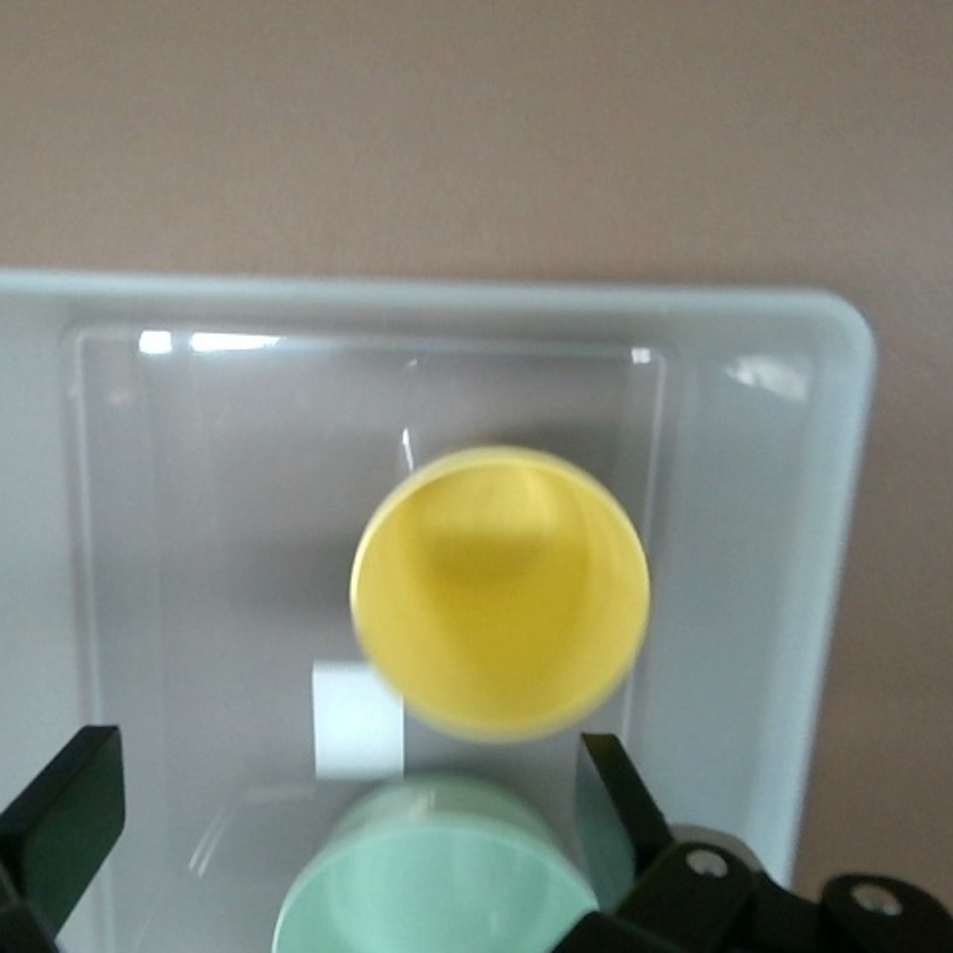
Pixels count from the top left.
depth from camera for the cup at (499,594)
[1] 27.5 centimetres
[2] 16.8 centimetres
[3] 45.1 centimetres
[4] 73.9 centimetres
1
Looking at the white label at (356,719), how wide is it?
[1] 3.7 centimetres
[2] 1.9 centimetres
1
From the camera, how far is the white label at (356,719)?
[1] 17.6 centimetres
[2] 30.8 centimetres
2
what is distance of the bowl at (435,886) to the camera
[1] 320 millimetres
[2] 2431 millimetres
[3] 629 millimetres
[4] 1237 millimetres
1
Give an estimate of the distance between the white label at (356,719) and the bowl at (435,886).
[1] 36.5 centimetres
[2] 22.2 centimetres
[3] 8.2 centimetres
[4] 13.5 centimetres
3
